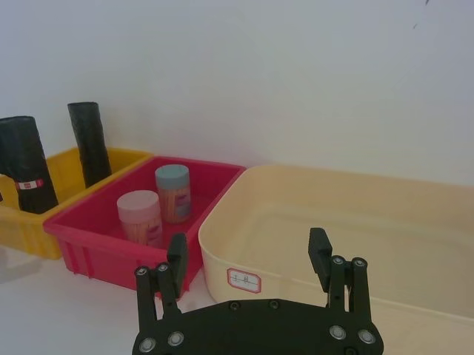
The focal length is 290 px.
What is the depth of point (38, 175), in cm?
39.6
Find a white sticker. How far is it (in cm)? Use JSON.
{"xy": [244, 279], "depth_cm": 25.4}
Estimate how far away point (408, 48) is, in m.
0.36
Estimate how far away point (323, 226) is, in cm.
44.2
